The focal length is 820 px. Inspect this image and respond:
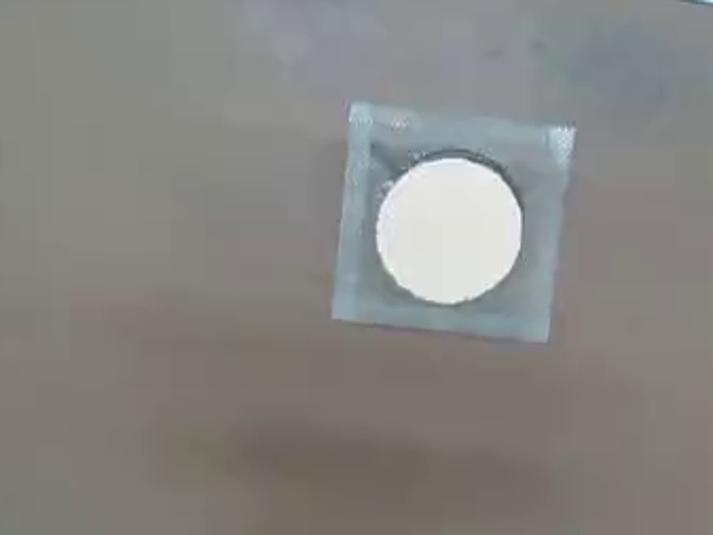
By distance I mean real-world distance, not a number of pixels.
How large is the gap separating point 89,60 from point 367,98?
19.7 centimetres

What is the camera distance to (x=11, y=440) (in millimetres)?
631

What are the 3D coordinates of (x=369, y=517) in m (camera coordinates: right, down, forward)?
(0.010, 0.197, 0.634)

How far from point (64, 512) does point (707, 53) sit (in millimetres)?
592

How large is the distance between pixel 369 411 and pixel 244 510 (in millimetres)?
128

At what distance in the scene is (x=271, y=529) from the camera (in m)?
0.64

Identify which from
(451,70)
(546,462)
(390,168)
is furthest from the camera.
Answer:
(546,462)

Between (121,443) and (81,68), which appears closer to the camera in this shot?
(81,68)

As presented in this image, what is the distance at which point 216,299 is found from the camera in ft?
2.01

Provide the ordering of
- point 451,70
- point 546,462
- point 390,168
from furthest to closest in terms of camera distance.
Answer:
point 546,462 → point 451,70 → point 390,168

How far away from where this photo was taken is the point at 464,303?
481mm

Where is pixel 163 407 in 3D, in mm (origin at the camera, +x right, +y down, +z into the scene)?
(-147, 107, 624)

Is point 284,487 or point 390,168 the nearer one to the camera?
point 390,168

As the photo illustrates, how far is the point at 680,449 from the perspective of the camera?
2.032 feet

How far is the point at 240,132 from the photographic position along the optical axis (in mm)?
594

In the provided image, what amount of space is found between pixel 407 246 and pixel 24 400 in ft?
1.12

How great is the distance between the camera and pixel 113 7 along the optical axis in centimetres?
58.4

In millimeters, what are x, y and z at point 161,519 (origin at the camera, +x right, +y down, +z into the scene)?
(-153, 199, 638)

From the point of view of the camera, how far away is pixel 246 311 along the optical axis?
612 mm

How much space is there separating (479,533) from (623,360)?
0.580 feet

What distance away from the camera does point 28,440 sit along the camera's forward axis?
2.069 feet

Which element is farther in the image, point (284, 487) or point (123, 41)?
point (284, 487)

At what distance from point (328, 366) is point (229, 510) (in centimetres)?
14.1
